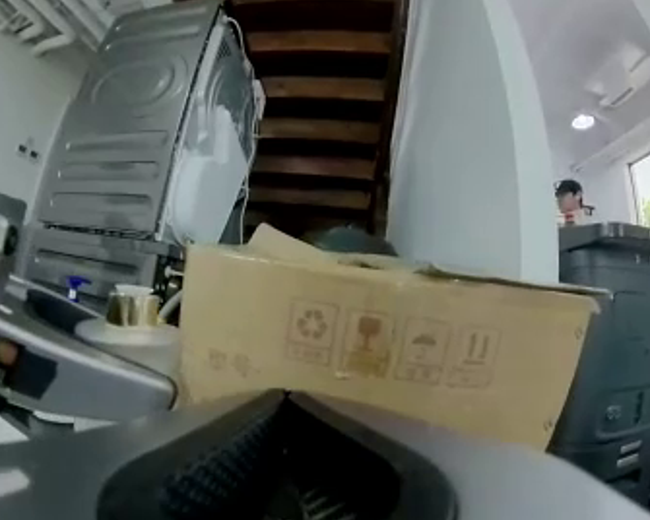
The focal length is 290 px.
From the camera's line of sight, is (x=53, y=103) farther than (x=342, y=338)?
Yes

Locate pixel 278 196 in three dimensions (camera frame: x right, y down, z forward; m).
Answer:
(-0.359, -0.495, 2.244)

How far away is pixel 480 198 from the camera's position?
29.95 inches

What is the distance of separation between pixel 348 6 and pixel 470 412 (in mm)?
1768

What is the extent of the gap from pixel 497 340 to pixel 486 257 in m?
0.47

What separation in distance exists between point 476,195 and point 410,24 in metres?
1.37

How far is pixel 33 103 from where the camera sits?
145.0cm

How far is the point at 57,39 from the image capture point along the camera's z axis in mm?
1253

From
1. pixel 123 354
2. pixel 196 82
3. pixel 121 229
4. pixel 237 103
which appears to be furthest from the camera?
pixel 237 103

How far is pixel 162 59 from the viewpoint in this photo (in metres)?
0.70

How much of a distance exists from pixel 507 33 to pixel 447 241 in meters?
0.67

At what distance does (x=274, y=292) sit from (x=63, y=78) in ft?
9.62

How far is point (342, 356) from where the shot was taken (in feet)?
1.04

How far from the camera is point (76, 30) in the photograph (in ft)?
4.16

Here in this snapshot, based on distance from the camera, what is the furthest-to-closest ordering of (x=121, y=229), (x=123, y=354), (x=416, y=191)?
(x=416, y=191) > (x=121, y=229) > (x=123, y=354)

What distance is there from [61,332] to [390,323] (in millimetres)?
286

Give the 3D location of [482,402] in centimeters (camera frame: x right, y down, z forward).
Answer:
(18.6, 16.6, 31.2)

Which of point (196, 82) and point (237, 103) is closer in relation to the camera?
point (196, 82)

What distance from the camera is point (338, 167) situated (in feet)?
6.61

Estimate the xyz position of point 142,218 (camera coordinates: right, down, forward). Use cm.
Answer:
(-44.7, -10.2, 63.8)

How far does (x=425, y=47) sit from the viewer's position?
1.33 meters

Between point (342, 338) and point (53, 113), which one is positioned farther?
point (53, 113)

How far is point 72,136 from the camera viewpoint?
2.224 feet
